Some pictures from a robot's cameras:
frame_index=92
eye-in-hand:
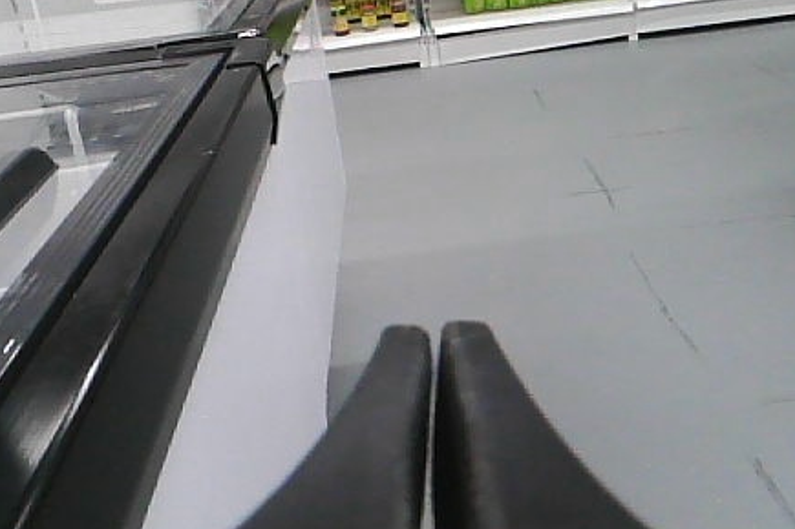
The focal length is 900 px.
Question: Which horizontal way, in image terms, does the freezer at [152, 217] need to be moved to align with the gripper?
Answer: right

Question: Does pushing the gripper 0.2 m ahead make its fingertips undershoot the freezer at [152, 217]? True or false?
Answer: true

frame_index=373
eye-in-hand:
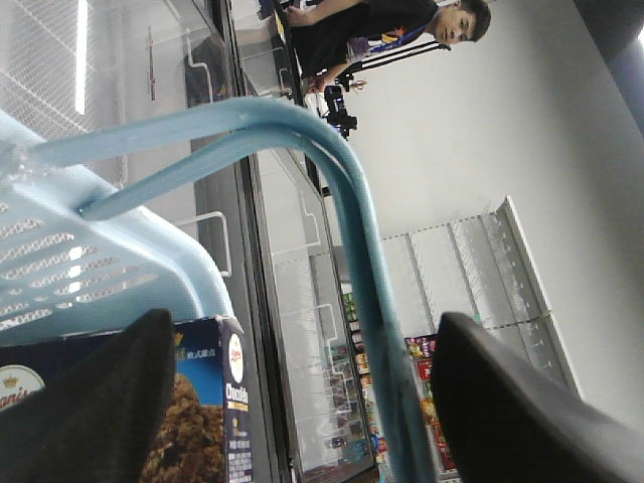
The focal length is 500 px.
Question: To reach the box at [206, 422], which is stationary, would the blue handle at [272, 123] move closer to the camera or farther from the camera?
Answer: farther

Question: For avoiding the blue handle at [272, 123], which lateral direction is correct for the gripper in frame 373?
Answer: right

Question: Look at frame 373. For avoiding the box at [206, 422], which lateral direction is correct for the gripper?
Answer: right

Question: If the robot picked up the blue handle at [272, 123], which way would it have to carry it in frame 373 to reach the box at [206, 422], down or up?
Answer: down

